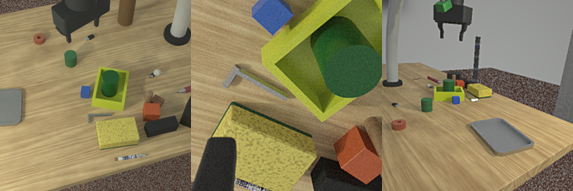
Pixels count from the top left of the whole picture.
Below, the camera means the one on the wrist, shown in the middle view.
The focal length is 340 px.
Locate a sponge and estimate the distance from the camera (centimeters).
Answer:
[267,148], 36.9 centimeters

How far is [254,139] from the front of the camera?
0.36 metres

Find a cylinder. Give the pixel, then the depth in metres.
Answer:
[346,58], 0.279 metres

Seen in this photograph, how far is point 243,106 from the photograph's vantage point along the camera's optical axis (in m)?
0.38

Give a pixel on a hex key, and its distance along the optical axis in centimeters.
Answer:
(253, 80), 35.9 centimeters

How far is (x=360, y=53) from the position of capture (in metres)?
0.28

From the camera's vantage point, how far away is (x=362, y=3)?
33.2cm

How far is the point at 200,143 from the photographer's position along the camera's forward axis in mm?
406

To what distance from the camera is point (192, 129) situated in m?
0.39

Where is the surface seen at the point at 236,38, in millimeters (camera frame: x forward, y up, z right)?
(341, 58, -51)

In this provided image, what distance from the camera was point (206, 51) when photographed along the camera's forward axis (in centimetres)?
34.5

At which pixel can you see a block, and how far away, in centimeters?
[271, 11], 30.3 centimeters

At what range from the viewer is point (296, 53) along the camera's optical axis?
1.157 ft

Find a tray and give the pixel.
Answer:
(363,15)
